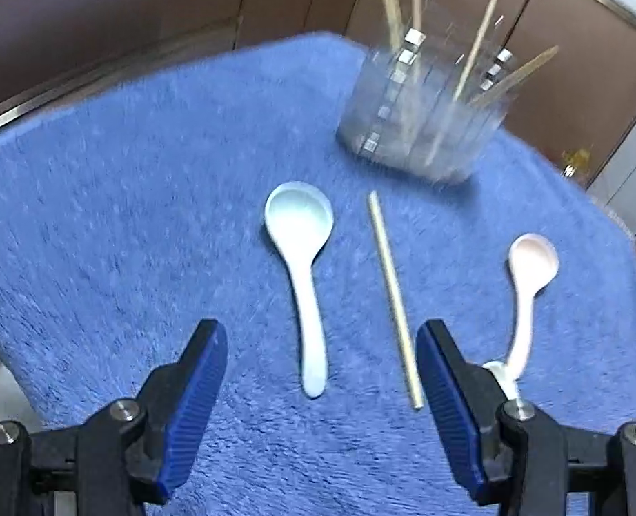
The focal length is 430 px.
<question>Less than 10 cm from the camera: is that where the spot at (155, 318) is? Yes or no?</question>
<answer>no</answer>
<question>How far does the camera sit from the spot at (14, 196)? Use cm. A rough figure will do. Number only.</question>
<answer>25</answer>
<question>Distance of the spot at (621, 111) from the lens? Use cm. A rough figure will do. Number only.</question>
<answer>93</answer>
<question>is the camera less than 4 cm away from the spot at (198, 424)
Yes or no?</question>
<answer>no</answer>
<question>The spot at (582, 486) is less than 3 cm from camera, true? Yes or no?</question>
<answer>no</answer>
